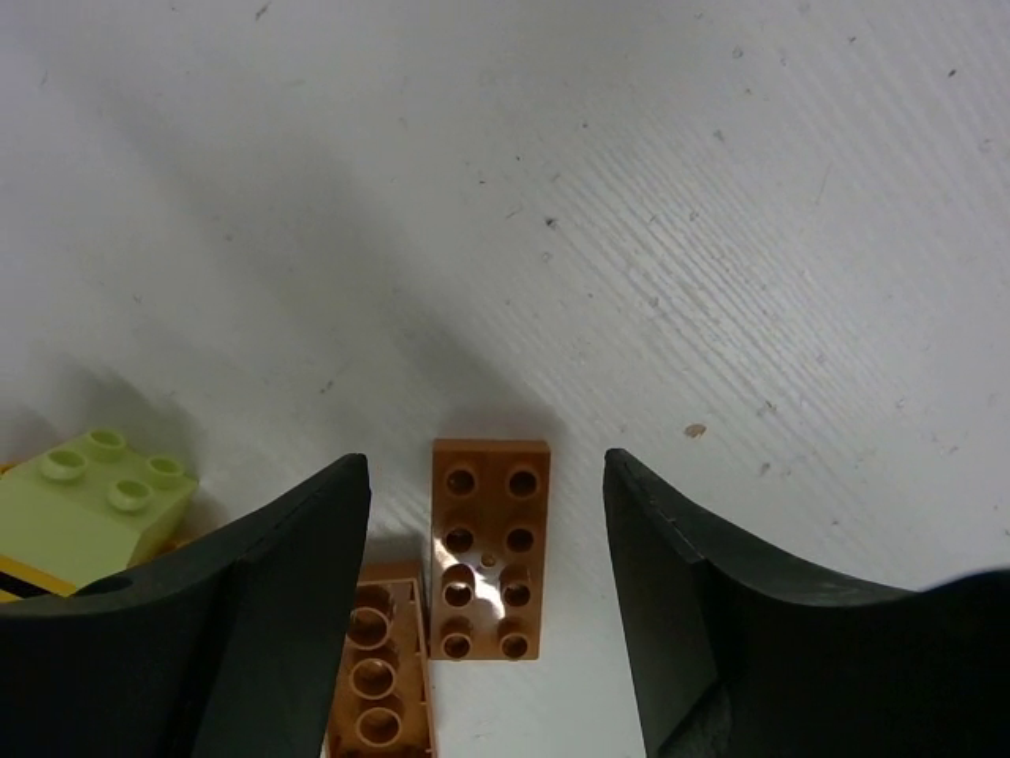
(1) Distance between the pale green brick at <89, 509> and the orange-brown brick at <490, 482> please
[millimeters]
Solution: 93 millimeters
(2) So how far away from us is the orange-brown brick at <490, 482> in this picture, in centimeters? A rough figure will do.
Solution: 17 centimeters
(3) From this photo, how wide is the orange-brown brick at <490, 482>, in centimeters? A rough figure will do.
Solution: 3 centimeters
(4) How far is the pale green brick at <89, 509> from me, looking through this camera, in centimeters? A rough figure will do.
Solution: 14 centimeters
